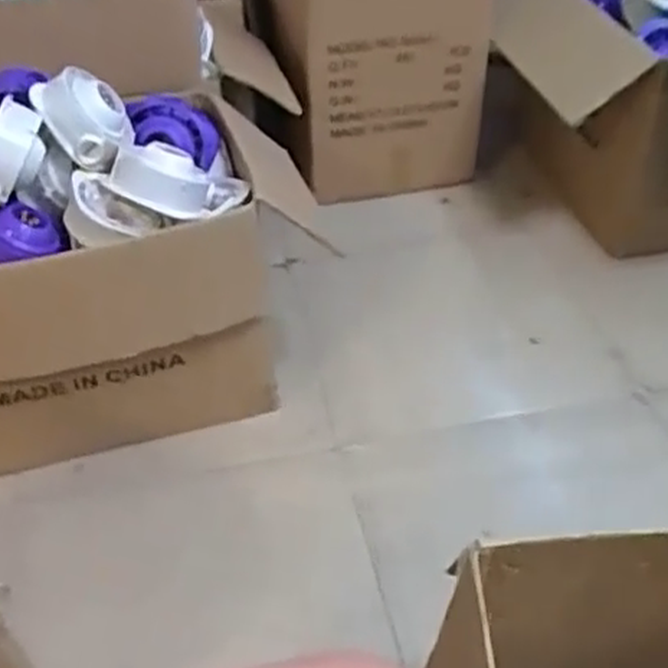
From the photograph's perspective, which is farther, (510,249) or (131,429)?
(510,249)

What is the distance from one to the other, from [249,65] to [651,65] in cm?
77.0

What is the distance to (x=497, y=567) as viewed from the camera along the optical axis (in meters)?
0.681

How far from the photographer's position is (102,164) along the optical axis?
116.9cm

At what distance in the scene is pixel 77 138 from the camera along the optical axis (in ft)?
3.713

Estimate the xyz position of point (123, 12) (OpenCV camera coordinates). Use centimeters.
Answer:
(-32.7, -49.7, 130.6)

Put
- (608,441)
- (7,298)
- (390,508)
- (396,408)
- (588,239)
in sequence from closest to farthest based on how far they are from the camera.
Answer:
(7,298), (390,508), (608,441), (396,408), (588,239)

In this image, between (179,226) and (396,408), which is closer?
(179,226)

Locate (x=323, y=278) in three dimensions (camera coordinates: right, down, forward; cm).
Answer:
(-2.1, -10.2, 157.1)

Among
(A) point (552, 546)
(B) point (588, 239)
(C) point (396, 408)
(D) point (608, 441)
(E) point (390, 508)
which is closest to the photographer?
(A) point (552, 546)

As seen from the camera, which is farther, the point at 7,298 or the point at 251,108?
the point at 251,108

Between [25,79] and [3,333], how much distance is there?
1.149ft

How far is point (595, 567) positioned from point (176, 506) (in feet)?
2.413

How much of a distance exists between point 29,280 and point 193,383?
12.87 inches

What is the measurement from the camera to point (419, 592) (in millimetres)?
1178

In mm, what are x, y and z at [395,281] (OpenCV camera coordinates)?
(113, -98, 1583)

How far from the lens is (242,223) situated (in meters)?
1.131

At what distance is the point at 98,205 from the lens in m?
1.142

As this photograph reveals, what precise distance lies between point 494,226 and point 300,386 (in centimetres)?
52.2

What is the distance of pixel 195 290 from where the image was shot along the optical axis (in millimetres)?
1115

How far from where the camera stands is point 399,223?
1.739m

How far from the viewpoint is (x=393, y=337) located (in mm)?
1566

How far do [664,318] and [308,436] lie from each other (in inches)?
27.63
